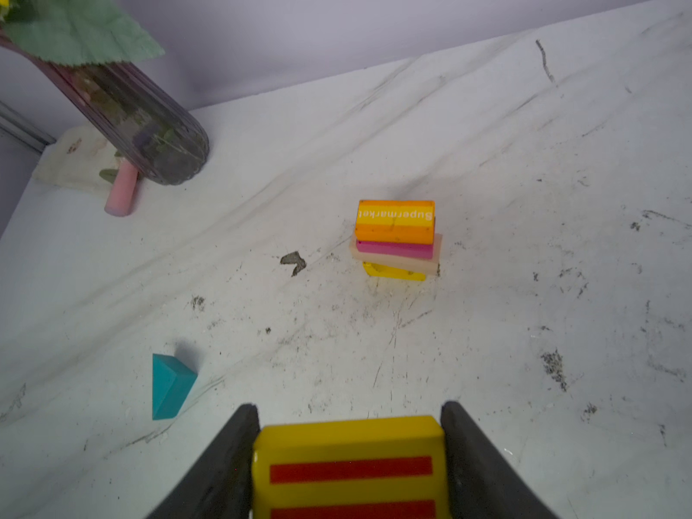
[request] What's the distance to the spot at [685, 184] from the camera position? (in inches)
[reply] 10.2 inches
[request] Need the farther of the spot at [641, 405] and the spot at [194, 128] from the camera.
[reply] the spot at [194, 128]
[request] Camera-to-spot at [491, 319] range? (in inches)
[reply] 10.1 inches
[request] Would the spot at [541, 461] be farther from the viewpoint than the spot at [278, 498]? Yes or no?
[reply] yes
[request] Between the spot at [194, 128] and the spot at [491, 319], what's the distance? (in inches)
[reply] 16.8 inches
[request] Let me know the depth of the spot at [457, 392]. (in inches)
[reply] 9.6 inches
